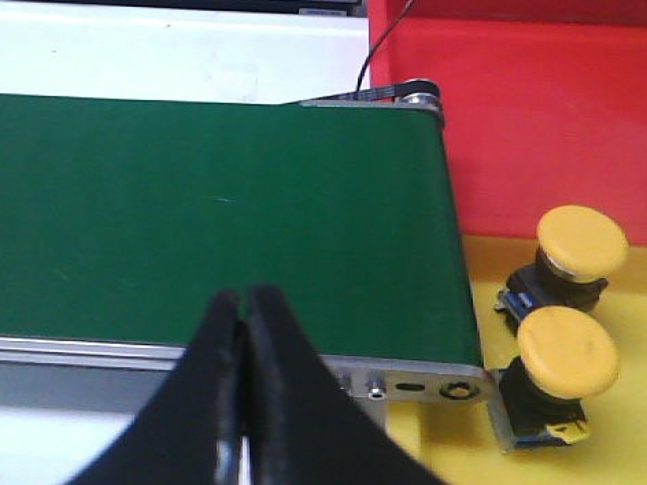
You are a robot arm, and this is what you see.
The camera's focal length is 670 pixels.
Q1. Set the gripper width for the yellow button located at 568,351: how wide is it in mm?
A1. That'd be about 36 mm.

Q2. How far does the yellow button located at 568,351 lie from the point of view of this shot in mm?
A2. Estimated at 265 mm.

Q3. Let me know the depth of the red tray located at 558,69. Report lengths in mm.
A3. Roughly 494 mm from the viewpoint.

